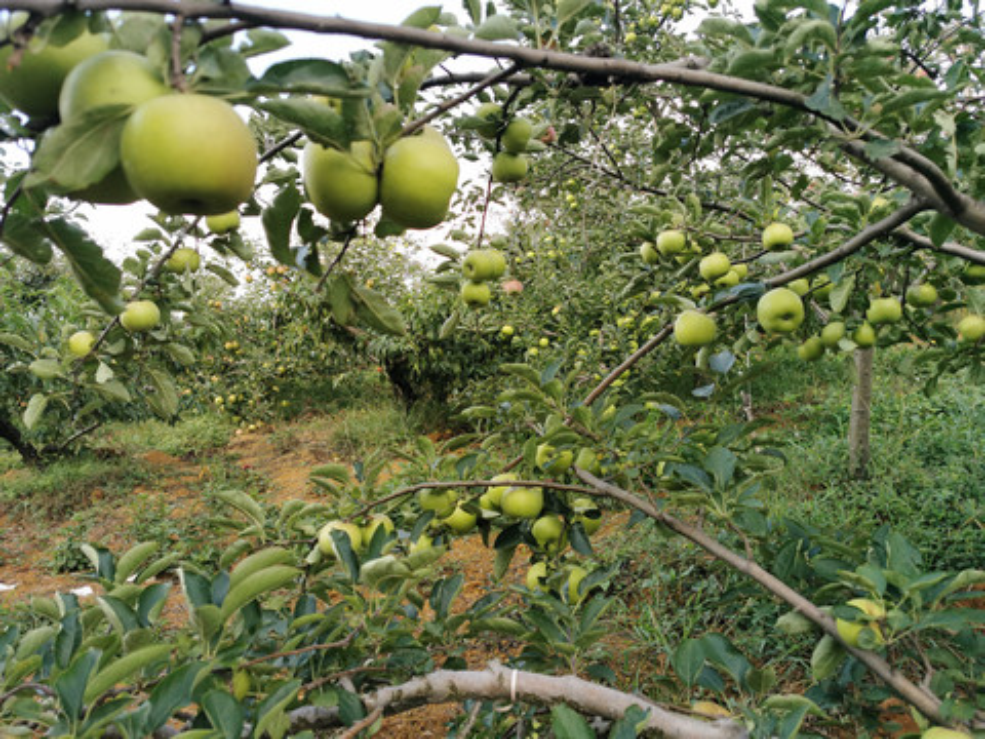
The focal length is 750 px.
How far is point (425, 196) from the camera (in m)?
0.580
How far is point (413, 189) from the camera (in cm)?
57.6
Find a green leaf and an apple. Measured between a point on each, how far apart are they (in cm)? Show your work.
Green leaf: at (79, 150), depth ≈ 43.6 cm
Apple: at (189, 154), depth ≈ 44.5 cm
Difference in the image plane ≈ 6.1 cm
Depth difference = 44.5 − 43.6 = 0.9 cm
Straight-line distance = √(difference in the image plane² + depth difference²) = √(6.1² + 0.9²) = 6.2 cm
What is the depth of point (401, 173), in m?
0.571
